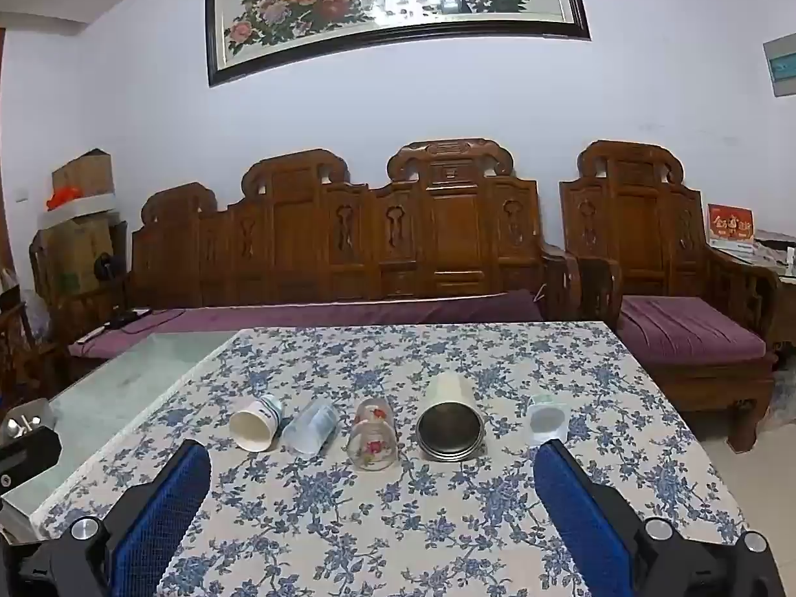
**Which vertical direction in the frame gets the white paper cup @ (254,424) over to the cloth @ (419,579)?**
Down

**Is the white paper cup narrow enough to fit between gripper fingers that open to 5 in? Yes or no?**
Yes

**What depth direction, closer to the camera or farther from it, takes the cloth @ (419,579) to the white paper cup?**
Farther

**left or right: which way must the white paper cup shift to be centred horizontally in the frame?**
Right

**Going by the image alone, is the cloth @ (419,579) on the right or the left of the white paper cup?**
Right

